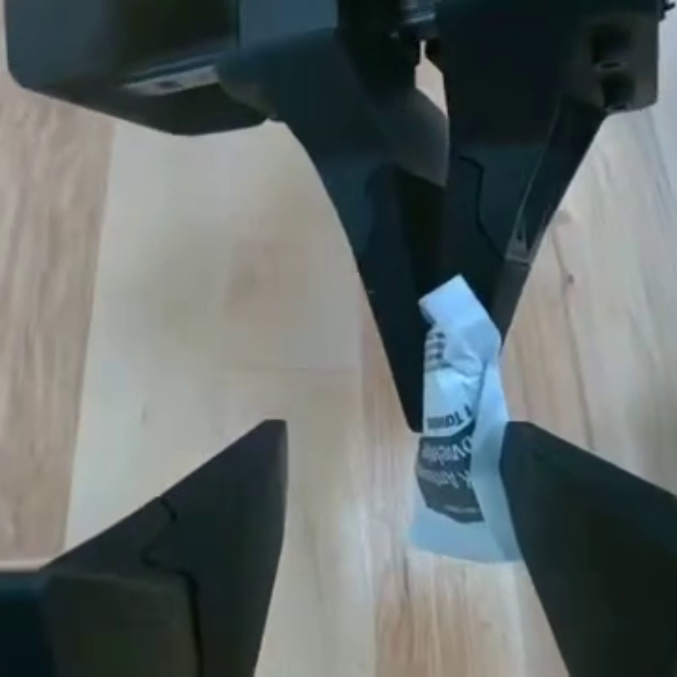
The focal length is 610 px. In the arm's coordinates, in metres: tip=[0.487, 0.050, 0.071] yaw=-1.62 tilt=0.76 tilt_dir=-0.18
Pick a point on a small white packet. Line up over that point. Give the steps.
Small white packet: pixel (461, 452)
Going straight down, the gripper lands at: (338, 502)
Gap right in the image ≈ 0.013 m
Gap up in the image ≈ -0.001 m
Image right, in the arm's axes = (cos(yaw), sin(yaw)) = (cos(-1.62), sin(-1.62)) = (-0.049, -0.999)
Image up, in the arm's axes = (-sin(yaw), cos(yaw)) = (0.999, -0.049)
Move = gap right · image right + gap up · image up = 0.013 · (-0.049, -0.999) + (-0.001) · (0.999, -0.049) = (-0.002, -0.013) m
Goal = tip + move = (0.487, 0.050) + (-0.002, -0.013) = (0.485, 0.037) m
Length of the move = √((-0.002)² + (-0.013)²) = 0.013 m
Lined up already (within 0.02 m)? 0.013 < 0.02, so yes
